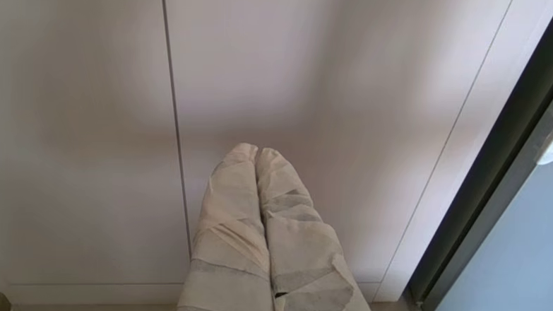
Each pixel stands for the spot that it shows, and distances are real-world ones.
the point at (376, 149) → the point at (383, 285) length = 46.6 cm
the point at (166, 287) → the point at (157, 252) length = 14.5 cm
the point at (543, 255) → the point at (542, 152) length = 30.2 cm
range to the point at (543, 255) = 95.4 cm
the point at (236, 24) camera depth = 63.1 cm
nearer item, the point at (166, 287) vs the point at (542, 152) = the point at (542, 152)
